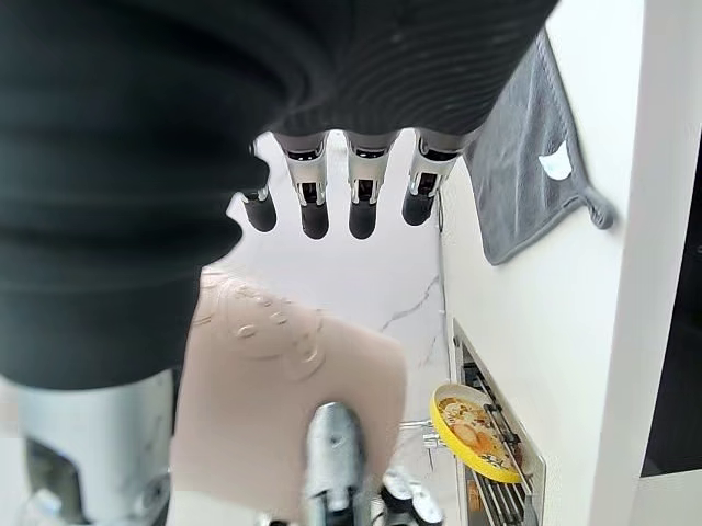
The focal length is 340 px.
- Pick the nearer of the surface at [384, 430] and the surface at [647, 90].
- the surface at [384, 430]
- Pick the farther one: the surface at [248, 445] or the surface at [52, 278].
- the surface at [248, 445]
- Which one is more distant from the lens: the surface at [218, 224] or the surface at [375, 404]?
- the surface at [375, 404]
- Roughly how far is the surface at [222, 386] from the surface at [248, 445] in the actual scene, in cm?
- 2.2 centimetres
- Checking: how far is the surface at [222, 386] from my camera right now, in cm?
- 11.5 centimetres
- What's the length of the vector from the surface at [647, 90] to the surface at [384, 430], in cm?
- 23.5 centimetres
